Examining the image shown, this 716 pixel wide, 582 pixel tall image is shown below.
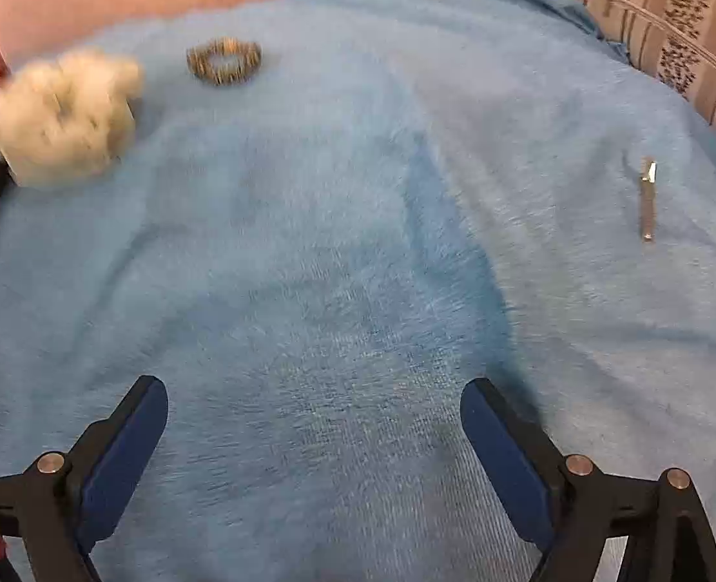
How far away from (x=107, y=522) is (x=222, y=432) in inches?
2.45

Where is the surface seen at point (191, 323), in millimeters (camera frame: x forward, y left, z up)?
(144, 64, -13)

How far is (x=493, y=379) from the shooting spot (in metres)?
0.128

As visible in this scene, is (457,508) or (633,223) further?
(633,223)

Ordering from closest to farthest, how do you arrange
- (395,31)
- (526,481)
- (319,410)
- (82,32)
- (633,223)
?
(526,481), (319,410), (633,223), (395,31), (82,32)

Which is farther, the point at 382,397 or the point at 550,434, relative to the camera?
the point at 382,397

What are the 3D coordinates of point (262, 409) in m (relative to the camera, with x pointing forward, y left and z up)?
(0.130, 0.032, -0.041)

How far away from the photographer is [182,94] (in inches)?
8.96

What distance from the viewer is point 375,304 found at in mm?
153

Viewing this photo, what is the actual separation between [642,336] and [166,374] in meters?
0.205

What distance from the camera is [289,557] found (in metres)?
0.103

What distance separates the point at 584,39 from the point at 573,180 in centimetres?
27.7

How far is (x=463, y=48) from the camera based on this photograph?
0.879ft

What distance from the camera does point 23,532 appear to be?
1.61 inches

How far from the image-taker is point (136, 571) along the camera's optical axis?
0.301 ft

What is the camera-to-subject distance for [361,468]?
12.2 centimetres

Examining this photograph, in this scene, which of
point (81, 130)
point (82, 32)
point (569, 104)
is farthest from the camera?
point (82, 32)

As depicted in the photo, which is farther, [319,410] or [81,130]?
[81,130]

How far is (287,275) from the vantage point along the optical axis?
15.8 centimetres

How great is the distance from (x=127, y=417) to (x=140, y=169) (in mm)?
157

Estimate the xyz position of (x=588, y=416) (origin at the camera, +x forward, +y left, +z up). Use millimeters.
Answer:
(119, -83, -45)

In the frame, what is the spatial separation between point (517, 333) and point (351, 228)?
3.29 inches

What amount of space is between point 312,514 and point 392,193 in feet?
0.452
